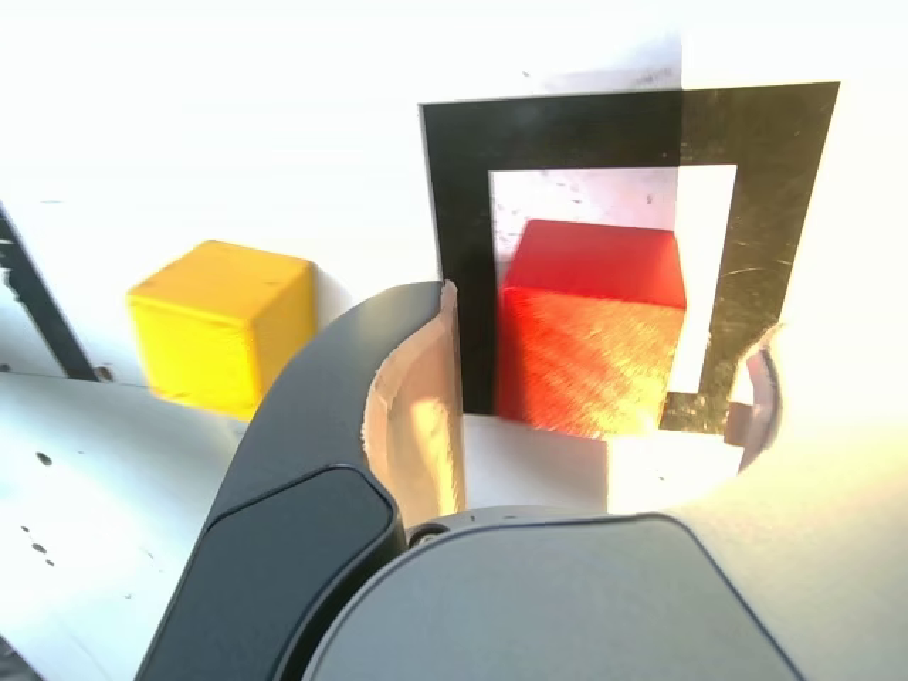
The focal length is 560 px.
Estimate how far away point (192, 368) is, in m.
0.166
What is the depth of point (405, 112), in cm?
14.9
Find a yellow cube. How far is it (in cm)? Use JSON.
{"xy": [224, 322], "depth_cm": 15.3}
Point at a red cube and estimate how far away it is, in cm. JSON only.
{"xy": [596, 332], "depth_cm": 11.7}
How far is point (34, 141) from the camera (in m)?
0.186
